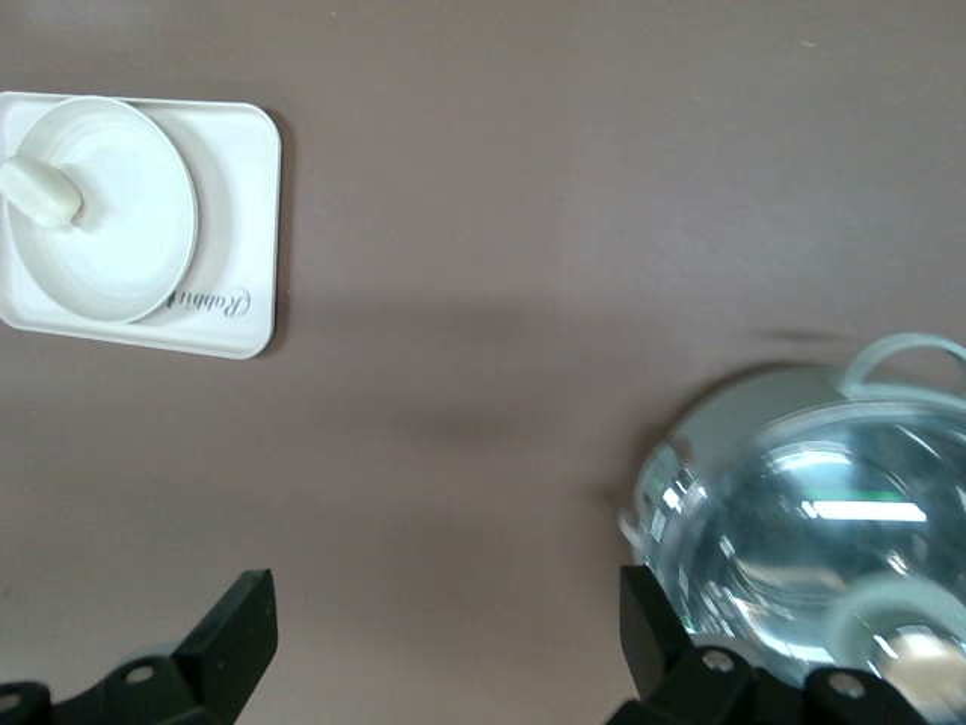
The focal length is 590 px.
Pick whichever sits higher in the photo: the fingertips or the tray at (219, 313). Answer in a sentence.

In the photo, the tray at (219, 313) appears higher than the fingertips.

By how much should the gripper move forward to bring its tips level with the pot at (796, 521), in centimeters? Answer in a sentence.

Along the gripper's pointing direction, the pot at (796, 521) lies ahead of the fingertips by 24.1 centimeters.

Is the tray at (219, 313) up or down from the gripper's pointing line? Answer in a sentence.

In the end effector's frame, the vertical direction toward the tray at (219, 313) is up.

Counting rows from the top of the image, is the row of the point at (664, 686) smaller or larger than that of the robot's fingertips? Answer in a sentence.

The row number is larger for the point at (664, 686).

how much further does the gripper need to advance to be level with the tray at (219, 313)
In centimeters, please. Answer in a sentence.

The along-axis distance from the fingertips to the tray at (219, 313) works out to 38.0 centimeters.

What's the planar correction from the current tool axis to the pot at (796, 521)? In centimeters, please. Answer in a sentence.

To center the pot at (796, 521) on the tool axis, the gripper moves 23.5 centimeters right and 8.1 centimeters down.

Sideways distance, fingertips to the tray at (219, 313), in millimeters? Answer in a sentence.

The left/right gap between the gripper fingers and the tray at (219, 313) measures 230 millimeters left.

